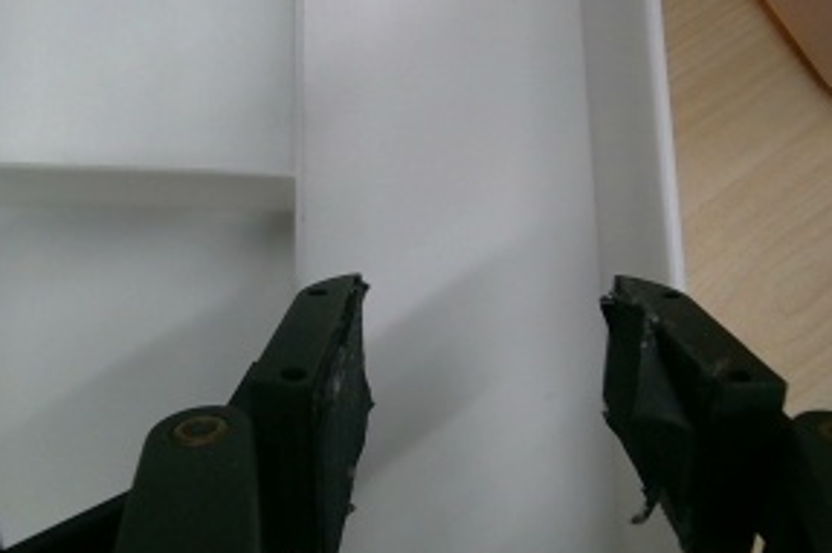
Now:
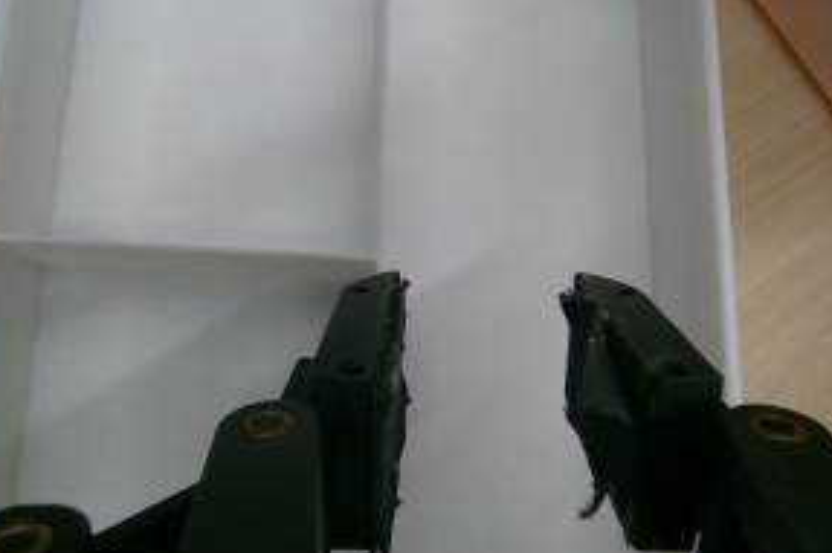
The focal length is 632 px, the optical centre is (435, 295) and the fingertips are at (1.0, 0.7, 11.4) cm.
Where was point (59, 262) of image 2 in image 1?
out of view
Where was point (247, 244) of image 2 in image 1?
[162, 170]
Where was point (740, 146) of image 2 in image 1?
[682, 62]
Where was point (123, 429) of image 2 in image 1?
[30, 383]
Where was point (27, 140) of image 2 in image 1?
out of view
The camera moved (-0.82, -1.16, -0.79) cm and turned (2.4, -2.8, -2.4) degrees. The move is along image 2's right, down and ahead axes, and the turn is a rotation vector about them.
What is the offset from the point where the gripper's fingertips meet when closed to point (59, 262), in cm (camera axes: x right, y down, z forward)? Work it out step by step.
Match in image 1: out of view, so can't triangulate
Depth by eye: about 13.9 cm
Right of the camera = (x - centre x) * depth / focal length = (59 - 435) * 13.9 / 632 = -8.3 cm
Down from the camera = (y - centre y) * depth / focal length = (262 - 295) * 13.9 / 632 = -0.7 cm
Offset = (right, down, depth) - fingertips = (-8.3, -0.7, 13.9) - (1.0, 0.7, 11.4) = (-9.3, -1.4, 2.5) cm
Between the fingers? no
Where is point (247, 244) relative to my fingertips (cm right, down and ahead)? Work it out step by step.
Match in image 1: (162, 170)
Lens distortion: small
With the camera's turn undone = (162, 170) rotated by (-2.4, 2.8, 2.4) degrees = (205, 189)
Disparity in y = 189 - 244 = -55 px
Pixels from centre = 189 - 295 = -106 px
Depth = (focal length * move down - pixels from centre * move ahead) / disparity = (632 * (-1.16) - (-106) * (-0.79)) / (-55) = (-733.12 - 83.74) / (-55) = -816.86 / (-55) = 14.9 cm
Right of the camera = (x - centre x) * depth / focal length = (247 - 435) * 14.9 / 632 = -4.4 cm
Down from the camera = (y - centre y) * depth / focal length = (244 - 295) * 14.9 / 632 = -1.2 cm
Offset = (right, down, depth) - fingertips = (-4.4, -1.2, 14.9) - (1.0, 0.7, 11.4) = (-5.4, -1.9, 3.5) cm
Between the fingers? no
